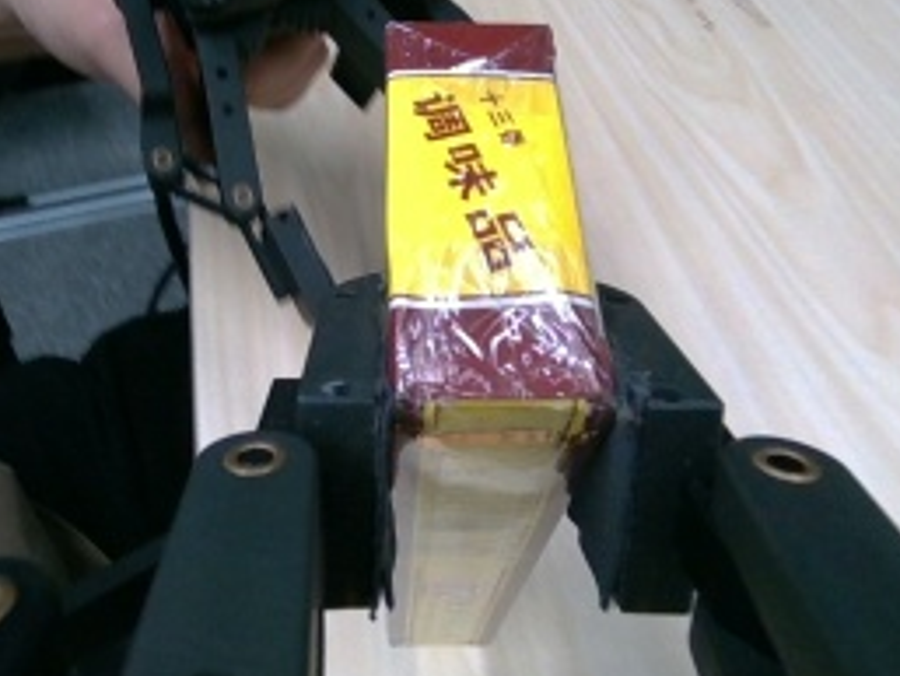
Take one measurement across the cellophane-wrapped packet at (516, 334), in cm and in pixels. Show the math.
Physical size ~ 2.2 cm
Endpoints: (390, 334), (604, 334)
Size in pixels = 604 - 390 = 214 px
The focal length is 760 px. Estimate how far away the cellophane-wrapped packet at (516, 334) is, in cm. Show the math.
Depth = focal length * physical size / size in pixels = 760 * 2.2 / 214 = 7.8 cm
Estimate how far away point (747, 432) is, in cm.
24.6
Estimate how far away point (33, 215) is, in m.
1.217
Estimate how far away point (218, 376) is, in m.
0.281
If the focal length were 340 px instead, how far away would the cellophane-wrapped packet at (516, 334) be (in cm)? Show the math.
Depth = focal length * physical size / size in pixels = 340 * 2.2 / 214 = 3.5 cm
